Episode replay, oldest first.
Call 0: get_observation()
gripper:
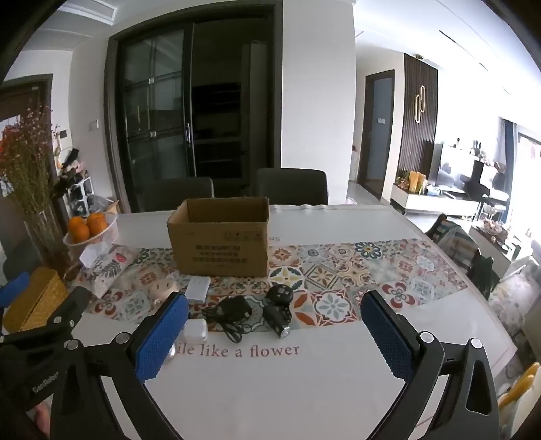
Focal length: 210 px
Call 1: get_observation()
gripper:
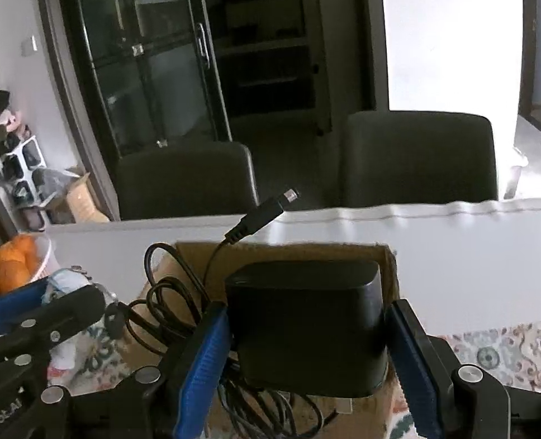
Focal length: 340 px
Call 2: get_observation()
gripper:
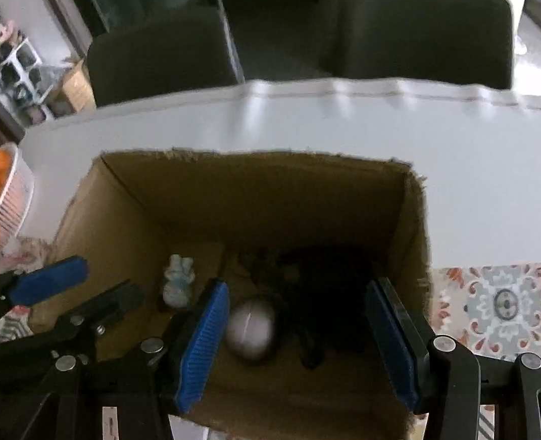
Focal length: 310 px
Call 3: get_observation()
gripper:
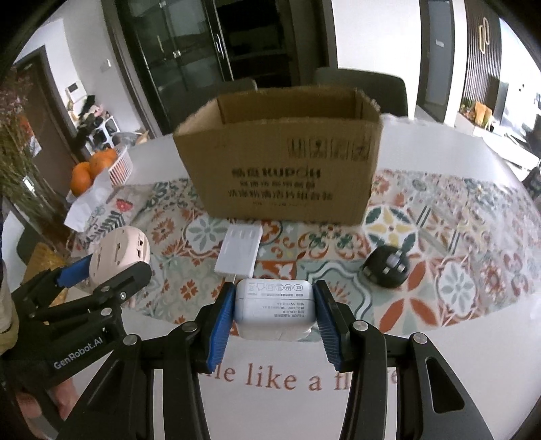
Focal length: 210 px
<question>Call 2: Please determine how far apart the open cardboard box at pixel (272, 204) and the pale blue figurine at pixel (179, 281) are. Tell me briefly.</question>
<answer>Roughly 5.4 in.</answer>
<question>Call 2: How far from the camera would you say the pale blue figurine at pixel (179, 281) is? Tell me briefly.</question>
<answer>It's about 11.6 in away.</answer>
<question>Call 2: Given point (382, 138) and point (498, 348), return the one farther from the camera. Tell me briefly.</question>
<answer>Point (382, 138), it's more distant.</answer>
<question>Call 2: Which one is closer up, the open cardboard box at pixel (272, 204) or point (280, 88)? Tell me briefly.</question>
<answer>Looks like the open cardboard box at pixel (272, 204).</answer>
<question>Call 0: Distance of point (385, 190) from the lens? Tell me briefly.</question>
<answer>I'd estimate 111.5 in.</answer>
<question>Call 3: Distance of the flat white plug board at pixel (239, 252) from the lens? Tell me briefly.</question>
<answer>10.3 in or so.</answer>
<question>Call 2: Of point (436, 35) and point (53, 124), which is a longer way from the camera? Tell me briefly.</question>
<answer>That would be point (53, 124).</answer>
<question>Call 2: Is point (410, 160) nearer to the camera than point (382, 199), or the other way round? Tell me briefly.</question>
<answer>Pretty sure it's point (382, 199).</answer>
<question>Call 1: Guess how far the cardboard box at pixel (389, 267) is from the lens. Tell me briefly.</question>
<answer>Roughly 11.8 in.</answer>
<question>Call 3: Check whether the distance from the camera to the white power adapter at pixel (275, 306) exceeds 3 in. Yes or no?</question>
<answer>yes</answer>
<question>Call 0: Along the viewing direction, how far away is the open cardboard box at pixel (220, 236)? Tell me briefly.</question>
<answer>Looks like 17.3 in.</answer>
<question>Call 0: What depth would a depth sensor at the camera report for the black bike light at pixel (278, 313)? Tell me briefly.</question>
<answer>It's about 15.0 in away.</answer>
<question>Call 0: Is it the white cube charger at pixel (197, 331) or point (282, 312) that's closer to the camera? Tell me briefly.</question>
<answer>Closer: the white cube charger at pixel (197, 331)</answer>
